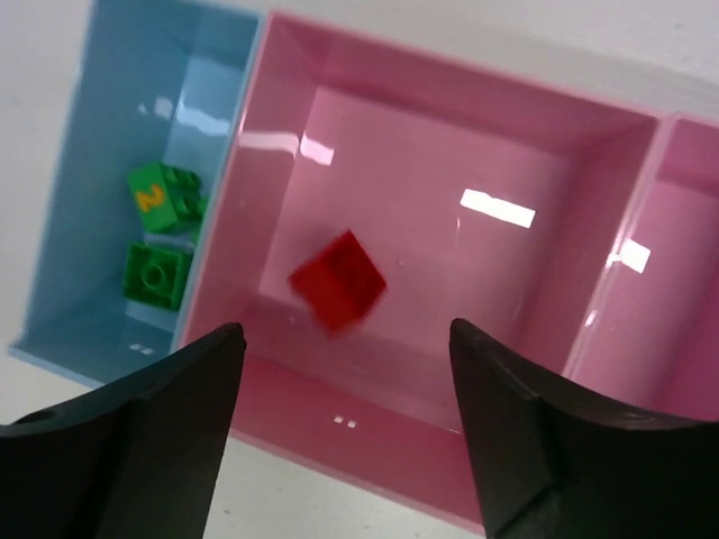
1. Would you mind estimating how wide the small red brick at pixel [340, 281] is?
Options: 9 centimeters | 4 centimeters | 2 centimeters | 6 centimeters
4 centimeters
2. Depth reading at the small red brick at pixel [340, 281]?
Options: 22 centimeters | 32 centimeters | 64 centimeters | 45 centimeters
22 centimeters
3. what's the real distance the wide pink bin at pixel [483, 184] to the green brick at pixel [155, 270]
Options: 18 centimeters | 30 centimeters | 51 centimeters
18 centimeters
